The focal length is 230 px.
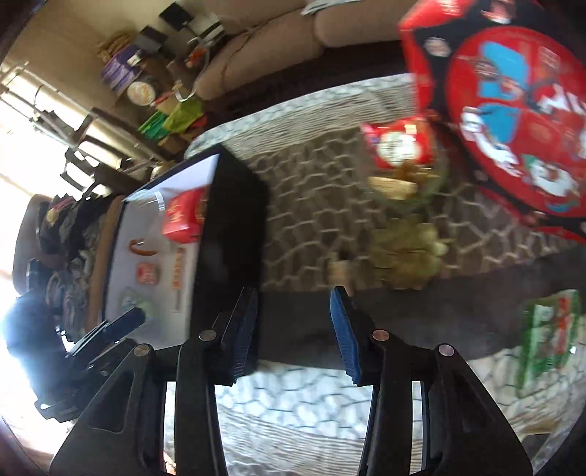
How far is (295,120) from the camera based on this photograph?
38.8cm

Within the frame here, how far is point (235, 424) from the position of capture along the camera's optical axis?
25.5cm

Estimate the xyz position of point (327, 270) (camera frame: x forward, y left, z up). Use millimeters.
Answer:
(275, -44, -37)

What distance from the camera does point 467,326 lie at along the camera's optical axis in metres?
0.175

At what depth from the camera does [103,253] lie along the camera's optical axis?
0.644 m

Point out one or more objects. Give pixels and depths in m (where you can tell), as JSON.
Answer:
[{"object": "green packet", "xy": [549, 330]}, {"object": "red snack packet", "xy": [401, 145], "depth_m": 0.193}]

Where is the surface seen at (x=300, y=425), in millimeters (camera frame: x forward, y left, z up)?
(219, -12, -234)

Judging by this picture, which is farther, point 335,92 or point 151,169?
point 151,169

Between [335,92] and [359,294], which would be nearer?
[359,294]

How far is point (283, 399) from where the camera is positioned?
9.53 inches

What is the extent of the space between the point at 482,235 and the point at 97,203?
1167 millimetres

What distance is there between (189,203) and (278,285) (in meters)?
0.189

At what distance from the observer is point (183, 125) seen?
109.4 centimetres

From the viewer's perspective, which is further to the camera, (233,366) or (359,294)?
(359,294)

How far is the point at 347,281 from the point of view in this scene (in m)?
0.259

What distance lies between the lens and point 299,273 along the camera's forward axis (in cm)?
29.1

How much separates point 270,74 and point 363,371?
100.3cm

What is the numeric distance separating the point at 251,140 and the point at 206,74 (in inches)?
27.92
